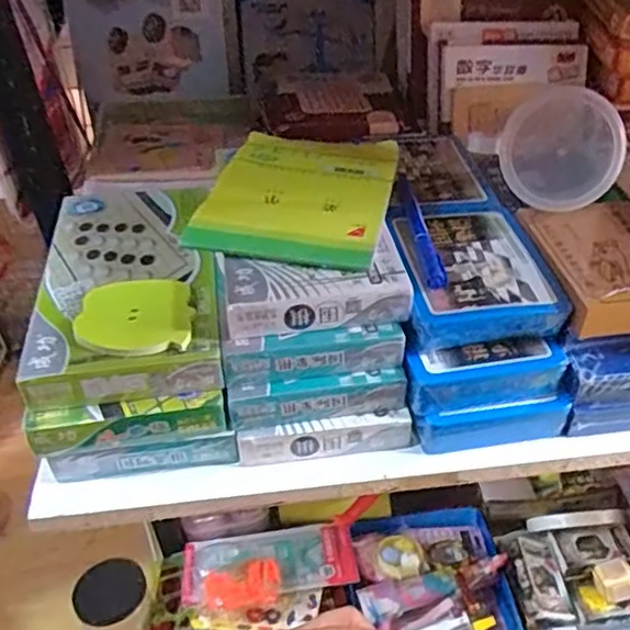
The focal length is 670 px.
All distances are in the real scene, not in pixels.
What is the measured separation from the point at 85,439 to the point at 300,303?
0.505 ft

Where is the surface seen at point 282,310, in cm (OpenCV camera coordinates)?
(-1.8, -0.3, 40.8)

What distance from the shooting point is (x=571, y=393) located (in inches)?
17.27

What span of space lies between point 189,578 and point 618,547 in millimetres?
565

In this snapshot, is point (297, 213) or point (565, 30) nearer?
point (297, 213)

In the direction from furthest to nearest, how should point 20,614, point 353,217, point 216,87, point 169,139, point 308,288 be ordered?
point 20,614 > point 216,87 > point 169,139 > point 353,217 > point 308,288

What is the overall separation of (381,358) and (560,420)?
0.14m

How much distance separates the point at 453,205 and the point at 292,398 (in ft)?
0.72

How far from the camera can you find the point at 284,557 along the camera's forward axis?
88.8 centimetres

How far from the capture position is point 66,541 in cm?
111.5

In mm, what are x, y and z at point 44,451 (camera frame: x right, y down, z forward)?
(-161, 83, 416)

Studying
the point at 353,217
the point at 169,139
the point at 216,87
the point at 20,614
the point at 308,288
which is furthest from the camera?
the point at 20,614

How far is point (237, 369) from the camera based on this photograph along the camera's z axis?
41.5 centimetres

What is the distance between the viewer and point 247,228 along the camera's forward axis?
18.02 inches

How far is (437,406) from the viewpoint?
1.416 ft

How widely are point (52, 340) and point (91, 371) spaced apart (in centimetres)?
3.8

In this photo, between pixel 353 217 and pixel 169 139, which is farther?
pixel 169 139

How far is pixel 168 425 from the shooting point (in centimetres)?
42.1

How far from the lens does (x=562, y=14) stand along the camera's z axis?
0.67 m

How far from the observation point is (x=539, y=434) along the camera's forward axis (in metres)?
0.45

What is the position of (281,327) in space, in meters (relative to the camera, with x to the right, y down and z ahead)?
(-0.019, 0.008, 0.417)

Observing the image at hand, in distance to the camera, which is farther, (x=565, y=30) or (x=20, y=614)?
(x=20, y=614)

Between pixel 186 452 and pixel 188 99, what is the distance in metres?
0.44
